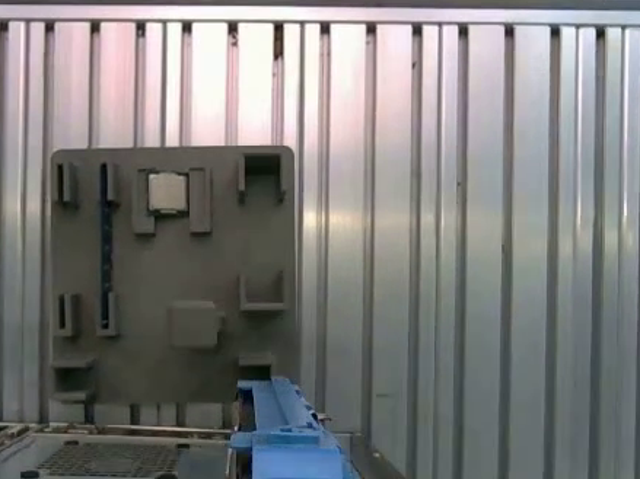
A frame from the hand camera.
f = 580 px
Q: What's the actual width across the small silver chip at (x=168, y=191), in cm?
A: 3.1 centimeters
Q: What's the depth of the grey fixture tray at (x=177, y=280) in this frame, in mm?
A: 493 millimeters
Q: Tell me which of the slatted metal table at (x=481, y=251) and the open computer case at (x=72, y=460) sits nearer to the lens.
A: The open computer case
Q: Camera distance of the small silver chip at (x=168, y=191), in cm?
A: 48.4 centimeters
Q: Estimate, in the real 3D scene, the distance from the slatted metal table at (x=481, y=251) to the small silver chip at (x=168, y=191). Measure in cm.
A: 27.3 centimeters
